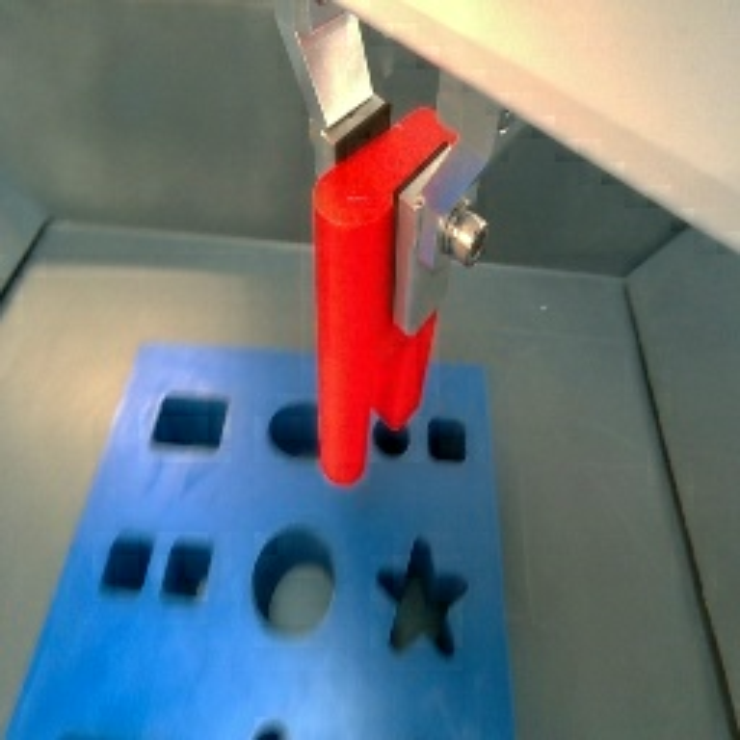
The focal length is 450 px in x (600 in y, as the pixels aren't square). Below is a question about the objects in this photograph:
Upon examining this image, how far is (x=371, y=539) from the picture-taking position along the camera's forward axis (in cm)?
24.2

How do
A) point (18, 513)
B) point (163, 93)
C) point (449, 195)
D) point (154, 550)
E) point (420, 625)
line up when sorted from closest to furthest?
point (449, 195)
point (154, 550)
point (420, 625)
point (18, 513)
point (163, 93)

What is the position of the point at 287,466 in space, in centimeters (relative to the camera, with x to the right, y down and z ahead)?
(-4.3, 4.2, 26.1)

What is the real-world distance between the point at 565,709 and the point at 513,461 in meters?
0.117

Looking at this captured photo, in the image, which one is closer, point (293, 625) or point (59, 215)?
point (293, 625)

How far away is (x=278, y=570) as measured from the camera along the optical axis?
269 millimetres

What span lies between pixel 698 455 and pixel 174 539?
33.0cm

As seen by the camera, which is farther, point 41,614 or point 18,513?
point 18,513

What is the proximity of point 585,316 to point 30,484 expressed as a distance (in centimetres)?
43.4

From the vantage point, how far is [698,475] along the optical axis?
0.293 metres

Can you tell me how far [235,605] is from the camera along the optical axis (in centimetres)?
22.7

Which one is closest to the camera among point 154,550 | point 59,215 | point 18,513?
point 154,550

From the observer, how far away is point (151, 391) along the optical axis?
11.17 inches

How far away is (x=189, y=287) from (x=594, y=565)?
35.0 centimetres

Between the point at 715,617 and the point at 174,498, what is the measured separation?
1.040ft

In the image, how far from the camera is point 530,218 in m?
0.376

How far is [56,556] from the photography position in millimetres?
286

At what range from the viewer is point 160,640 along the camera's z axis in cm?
21.9

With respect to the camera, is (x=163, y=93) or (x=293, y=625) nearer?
(x=293, y=625)

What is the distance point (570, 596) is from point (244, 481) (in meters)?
0.205

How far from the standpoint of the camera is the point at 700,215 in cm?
6.1

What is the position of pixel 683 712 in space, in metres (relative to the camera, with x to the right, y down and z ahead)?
(0.179, 0.143, 0.249)

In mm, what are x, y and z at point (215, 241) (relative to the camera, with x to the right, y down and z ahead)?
(-136, -90, 419)
